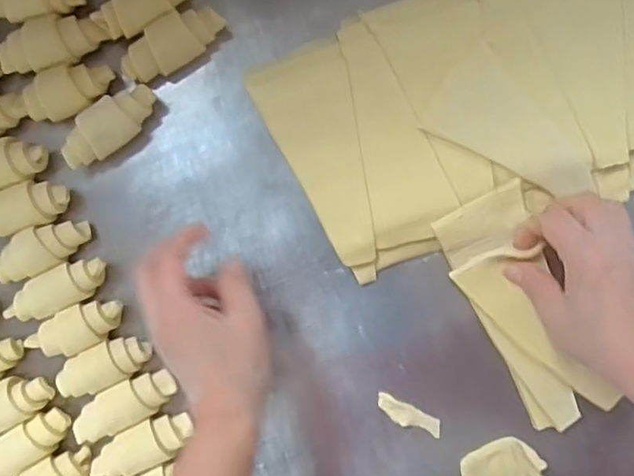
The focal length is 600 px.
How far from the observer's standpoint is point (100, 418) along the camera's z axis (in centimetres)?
45.6

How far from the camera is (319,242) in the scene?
0.47 m

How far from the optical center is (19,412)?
1.480 feet

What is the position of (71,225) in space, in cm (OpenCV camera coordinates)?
(-19.2, -1.0, 46.2)

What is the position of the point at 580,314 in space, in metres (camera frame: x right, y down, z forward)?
(0.168, 0.049, 0.389)

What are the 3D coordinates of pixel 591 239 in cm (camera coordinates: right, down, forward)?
(17.6, 0.1, 39.2)

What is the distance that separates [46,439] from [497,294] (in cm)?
36.1

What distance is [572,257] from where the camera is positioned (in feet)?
1.29

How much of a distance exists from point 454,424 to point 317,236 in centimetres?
18.0

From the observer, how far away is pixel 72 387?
45.7 centimetres

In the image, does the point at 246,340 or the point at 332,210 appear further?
the point at 332,210

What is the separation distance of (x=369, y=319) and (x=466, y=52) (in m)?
0.21

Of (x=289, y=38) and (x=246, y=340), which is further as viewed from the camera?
(x=289, y=38)

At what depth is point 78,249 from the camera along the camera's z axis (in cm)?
46.8

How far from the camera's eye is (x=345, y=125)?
1.471ft

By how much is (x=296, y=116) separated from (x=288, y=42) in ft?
0.19

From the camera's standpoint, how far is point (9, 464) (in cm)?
45.5

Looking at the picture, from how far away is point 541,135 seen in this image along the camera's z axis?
1.461 ft

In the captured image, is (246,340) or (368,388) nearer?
(246,340)

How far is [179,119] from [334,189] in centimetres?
13.8

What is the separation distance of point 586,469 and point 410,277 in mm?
202
